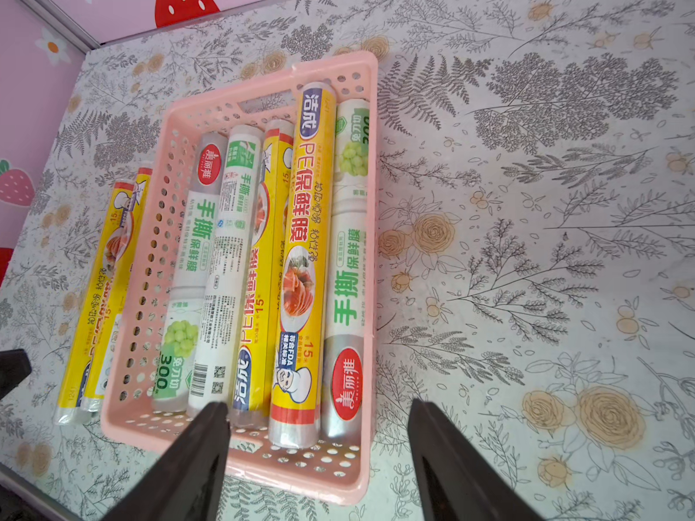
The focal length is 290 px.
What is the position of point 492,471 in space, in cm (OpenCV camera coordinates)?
(2.9, 4.0, 6.4)

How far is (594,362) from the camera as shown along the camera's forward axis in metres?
0.25

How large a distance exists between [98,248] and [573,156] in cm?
55.8

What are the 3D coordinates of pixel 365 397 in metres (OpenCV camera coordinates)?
(0.011, 0.088, 0.206)

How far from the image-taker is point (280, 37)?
1.387 feet

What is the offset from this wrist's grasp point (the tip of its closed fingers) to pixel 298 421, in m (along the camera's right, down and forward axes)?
(-0.028, 0.065, 0.126)

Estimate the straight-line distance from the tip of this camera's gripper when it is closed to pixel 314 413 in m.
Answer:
0.15

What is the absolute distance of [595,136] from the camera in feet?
0.95

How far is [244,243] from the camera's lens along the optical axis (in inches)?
12.26

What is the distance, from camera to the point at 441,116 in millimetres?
330

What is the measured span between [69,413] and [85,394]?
0.04 m

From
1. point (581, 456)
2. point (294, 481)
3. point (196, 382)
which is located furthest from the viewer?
point (196, 382)

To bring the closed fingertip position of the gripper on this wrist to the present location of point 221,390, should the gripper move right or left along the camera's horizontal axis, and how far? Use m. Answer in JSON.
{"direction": "left", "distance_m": 0.113}

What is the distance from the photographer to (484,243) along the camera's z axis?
0.950 ft

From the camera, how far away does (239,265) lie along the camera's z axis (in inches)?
11.94

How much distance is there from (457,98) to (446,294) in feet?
0.66

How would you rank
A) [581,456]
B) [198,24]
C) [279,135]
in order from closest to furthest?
[581,456] → [279,135] → [198,24]

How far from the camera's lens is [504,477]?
0.808 feet

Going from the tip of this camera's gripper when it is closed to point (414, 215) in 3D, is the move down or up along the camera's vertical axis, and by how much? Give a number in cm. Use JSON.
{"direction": "up", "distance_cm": 9.2}

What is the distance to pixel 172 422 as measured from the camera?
26.7 cm

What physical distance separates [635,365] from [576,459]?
7.9cm

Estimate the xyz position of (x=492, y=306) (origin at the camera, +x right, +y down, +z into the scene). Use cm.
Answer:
(12.6, 3.8, 27.6)

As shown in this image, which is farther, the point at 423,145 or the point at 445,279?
the point at 423,145

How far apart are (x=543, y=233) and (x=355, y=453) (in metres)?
0.24

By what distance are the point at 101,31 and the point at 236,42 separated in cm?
37.0

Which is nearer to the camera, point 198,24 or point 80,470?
point 80,470

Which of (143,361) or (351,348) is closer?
(351,348)
